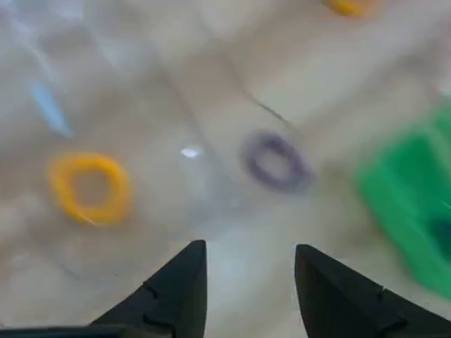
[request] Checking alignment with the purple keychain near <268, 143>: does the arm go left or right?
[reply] right
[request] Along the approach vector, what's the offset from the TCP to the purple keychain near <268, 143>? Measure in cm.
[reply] 20.2
